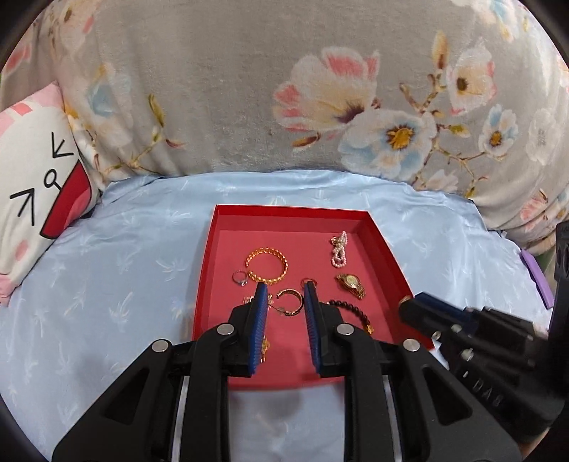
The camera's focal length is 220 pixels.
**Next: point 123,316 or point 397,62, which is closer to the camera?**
point 123,316

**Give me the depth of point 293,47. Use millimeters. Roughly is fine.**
248

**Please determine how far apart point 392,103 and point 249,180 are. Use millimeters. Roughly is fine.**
313

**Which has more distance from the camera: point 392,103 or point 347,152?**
point 347,152

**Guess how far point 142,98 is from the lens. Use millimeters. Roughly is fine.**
277

